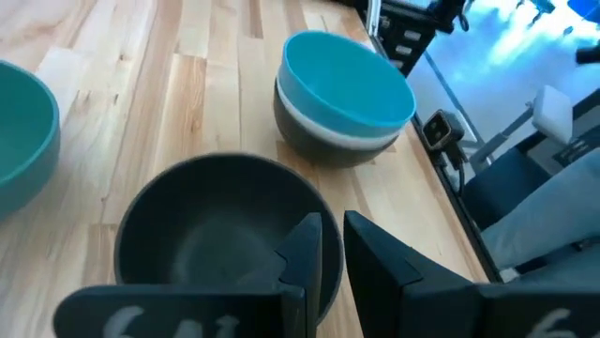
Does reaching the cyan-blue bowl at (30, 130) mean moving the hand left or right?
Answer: From what I can see, left.
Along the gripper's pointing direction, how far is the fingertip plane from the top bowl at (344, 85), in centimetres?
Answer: About 29.9 cm.
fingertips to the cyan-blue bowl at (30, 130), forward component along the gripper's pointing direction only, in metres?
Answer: 0.154 m.
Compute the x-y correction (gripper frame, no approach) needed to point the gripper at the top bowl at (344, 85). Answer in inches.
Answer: The gripper should go 1.6 in to the right and 1.1 in up.
